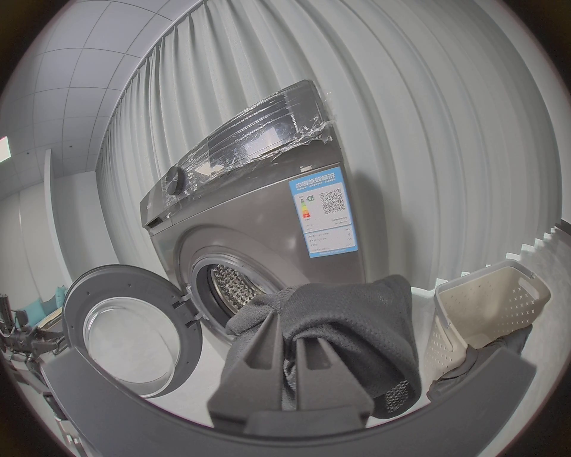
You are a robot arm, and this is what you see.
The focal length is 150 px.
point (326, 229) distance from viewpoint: 19.8 centimetres
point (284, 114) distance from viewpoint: 16.7 centimetres
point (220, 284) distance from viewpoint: 48.1 centimetres
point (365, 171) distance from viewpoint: 62.4 centimetres
